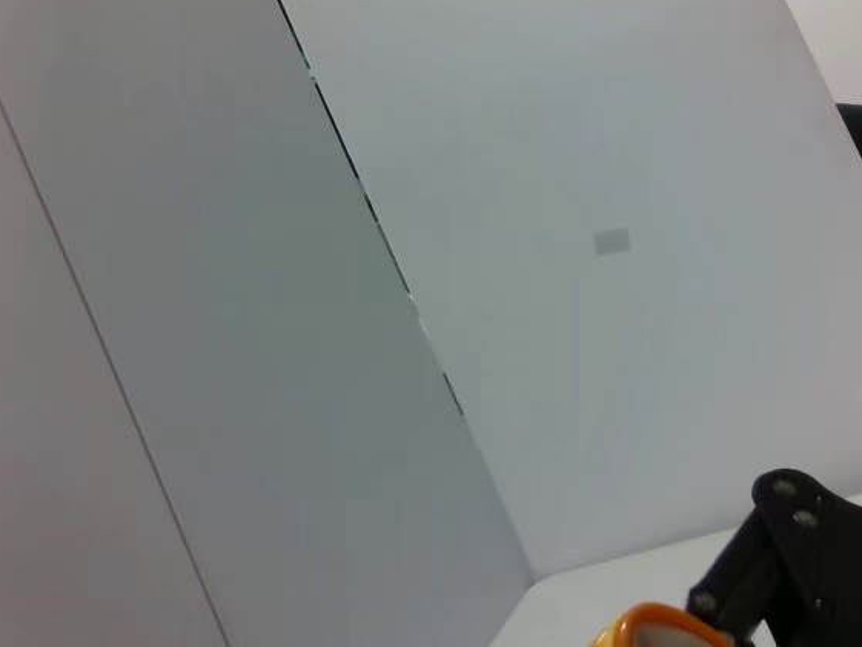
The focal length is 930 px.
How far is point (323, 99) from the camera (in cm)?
95.0
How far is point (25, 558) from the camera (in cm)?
47.7
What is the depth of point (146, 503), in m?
0.558
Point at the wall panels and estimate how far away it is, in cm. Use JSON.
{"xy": [398, 217], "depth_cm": 93.8}
